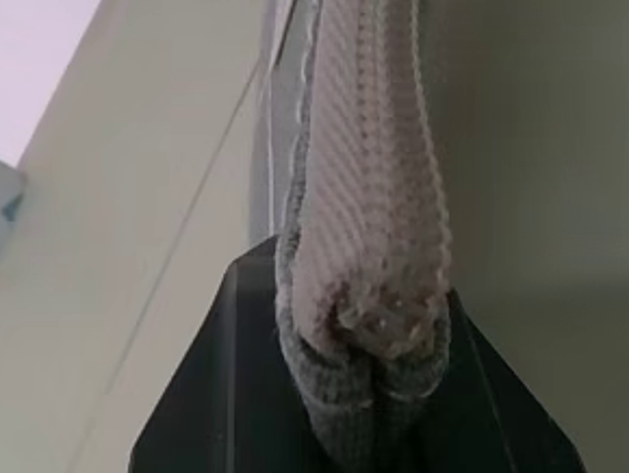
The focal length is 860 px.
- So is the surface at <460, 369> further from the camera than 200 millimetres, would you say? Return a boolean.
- False
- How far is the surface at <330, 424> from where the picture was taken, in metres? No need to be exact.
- 0.06 metres.
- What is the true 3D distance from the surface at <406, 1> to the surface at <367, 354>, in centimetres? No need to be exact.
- 3 centimetres.
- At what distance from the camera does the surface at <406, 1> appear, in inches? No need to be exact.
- 3 inches.
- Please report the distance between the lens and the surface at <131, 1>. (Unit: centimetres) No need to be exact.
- 58 centimetres.
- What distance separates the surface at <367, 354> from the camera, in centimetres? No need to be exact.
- 6 centimetres.
